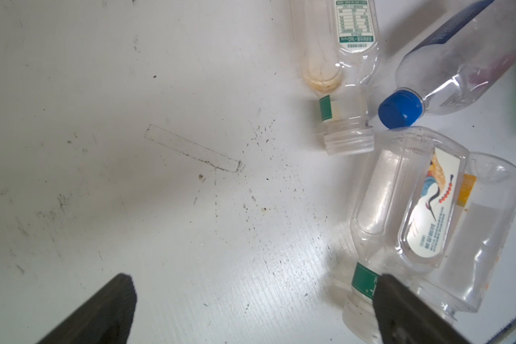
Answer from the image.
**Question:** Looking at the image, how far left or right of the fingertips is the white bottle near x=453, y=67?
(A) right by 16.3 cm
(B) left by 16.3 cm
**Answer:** (A) right by 16.3 cm

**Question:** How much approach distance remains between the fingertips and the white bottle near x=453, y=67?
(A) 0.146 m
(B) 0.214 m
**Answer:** (A) 0.146 m

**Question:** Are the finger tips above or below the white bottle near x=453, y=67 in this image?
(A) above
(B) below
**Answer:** (B) below

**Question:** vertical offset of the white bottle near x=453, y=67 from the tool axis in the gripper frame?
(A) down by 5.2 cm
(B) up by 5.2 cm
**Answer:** (B) up by 5.2 cm

